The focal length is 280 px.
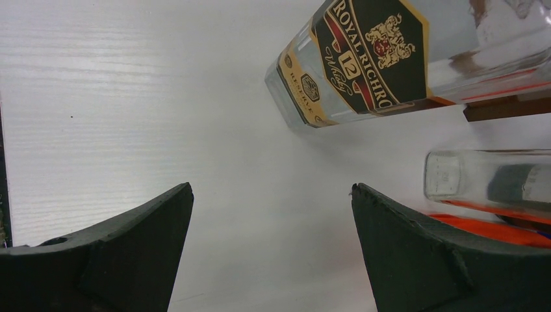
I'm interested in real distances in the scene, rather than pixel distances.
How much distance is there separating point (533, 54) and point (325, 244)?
21.7 centimetres

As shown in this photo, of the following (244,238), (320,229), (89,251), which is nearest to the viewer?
(89,251)

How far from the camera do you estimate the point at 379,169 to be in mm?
278

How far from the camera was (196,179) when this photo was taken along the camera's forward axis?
0.748 feet

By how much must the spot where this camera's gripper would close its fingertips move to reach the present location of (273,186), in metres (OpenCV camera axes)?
(0.001, 0.009, 0.097)

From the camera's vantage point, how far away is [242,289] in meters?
0.24

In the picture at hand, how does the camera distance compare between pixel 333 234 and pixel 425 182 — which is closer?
pixel 333 234

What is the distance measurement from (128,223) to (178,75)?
0.529 feet

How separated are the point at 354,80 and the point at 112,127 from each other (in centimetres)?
17.8

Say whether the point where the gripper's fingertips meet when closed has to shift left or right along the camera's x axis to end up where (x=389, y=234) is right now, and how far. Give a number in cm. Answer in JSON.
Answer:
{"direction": "right", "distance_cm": 4.3}

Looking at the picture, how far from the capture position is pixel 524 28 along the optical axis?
0.238ft

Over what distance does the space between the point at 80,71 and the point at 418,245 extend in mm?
238

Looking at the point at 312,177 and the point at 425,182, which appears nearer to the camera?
the point at 312,177

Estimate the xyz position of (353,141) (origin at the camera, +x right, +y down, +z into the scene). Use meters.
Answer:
(0.076, -0.015, 0.269)

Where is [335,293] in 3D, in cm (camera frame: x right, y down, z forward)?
(5.8, 12.9, 26.5)

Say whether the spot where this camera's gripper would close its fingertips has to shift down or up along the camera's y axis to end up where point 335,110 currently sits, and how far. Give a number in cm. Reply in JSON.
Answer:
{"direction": "up", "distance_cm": 4.4}

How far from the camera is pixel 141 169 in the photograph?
21.6 cm

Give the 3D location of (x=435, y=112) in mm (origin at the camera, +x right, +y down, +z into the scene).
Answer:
(172, -48, 299)

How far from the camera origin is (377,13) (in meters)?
0.11

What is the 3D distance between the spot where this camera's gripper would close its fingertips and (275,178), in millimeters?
98

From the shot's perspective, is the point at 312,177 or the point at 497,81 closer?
the point at 497,81

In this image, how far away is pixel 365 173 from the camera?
273mm

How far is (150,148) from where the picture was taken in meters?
0.22

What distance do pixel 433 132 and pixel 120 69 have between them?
0.989ft

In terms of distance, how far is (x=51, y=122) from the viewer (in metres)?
0.20

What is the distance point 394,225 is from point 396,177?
0.20 m

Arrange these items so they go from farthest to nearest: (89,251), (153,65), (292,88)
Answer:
1. (153,65)
2. (292,88)
3. (89,251)
